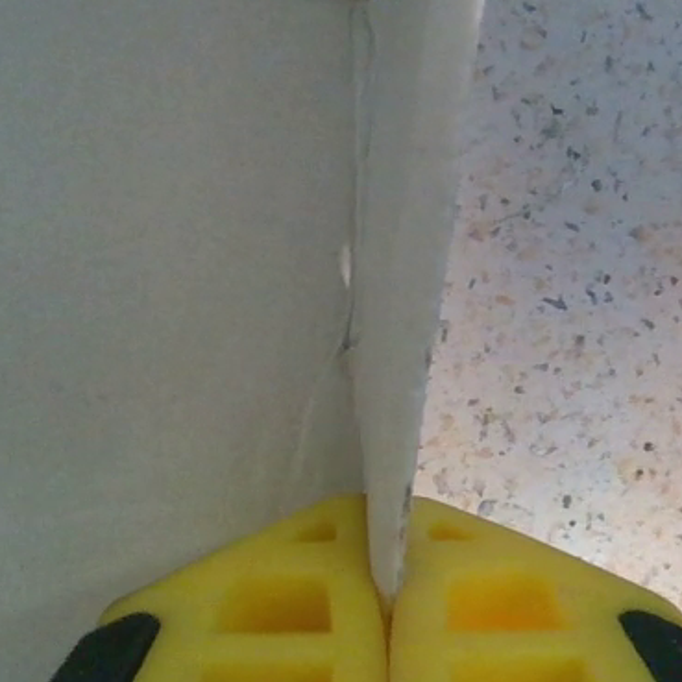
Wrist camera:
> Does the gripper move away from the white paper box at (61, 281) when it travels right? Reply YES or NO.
YES
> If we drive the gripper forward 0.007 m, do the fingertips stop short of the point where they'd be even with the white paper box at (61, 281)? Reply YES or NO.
YES
